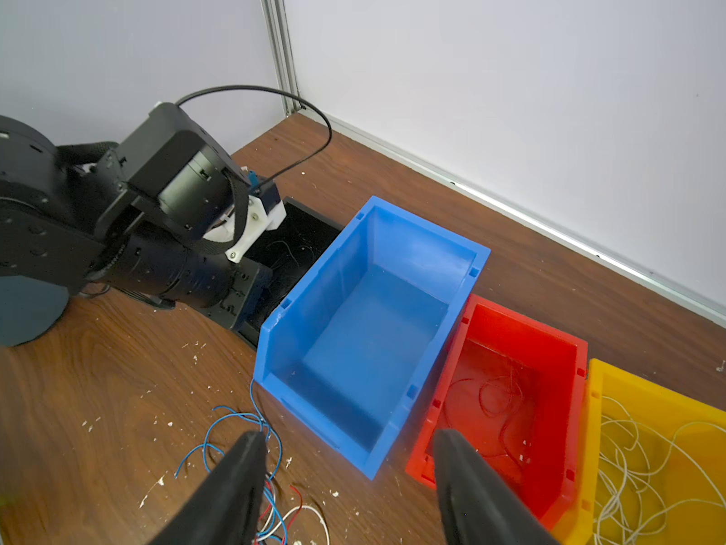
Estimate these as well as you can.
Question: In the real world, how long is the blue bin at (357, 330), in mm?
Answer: Along its longest axis, the blue bin at (357, 330) measures 249 mm.

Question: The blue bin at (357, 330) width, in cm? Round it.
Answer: For the blue bin at (357, 330), the width is 15 cm.

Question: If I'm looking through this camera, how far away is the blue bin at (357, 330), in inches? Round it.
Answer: The blue bin at (357, 330) appears at a camera distance of 16 in.

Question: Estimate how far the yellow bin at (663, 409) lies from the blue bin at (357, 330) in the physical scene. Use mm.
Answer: The distance from the blue bin at (357, 330) to the yellow bin at (663, 409) is 314 mm.

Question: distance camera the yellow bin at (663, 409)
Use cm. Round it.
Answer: In this image, the depth of the yellow bin at (663, 409) is roughly 29 cm.

